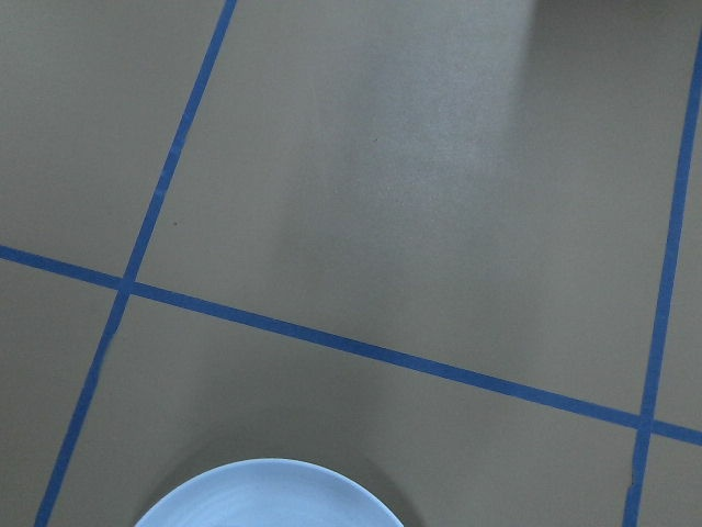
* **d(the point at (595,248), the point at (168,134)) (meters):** 0.353
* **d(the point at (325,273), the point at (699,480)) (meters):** 0.311
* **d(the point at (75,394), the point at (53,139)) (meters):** 0.205
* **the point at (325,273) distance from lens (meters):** 0.392
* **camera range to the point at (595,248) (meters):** 0.395
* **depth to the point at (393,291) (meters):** 0.389
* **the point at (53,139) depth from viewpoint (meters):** 0.411
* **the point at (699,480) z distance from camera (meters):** 0.363
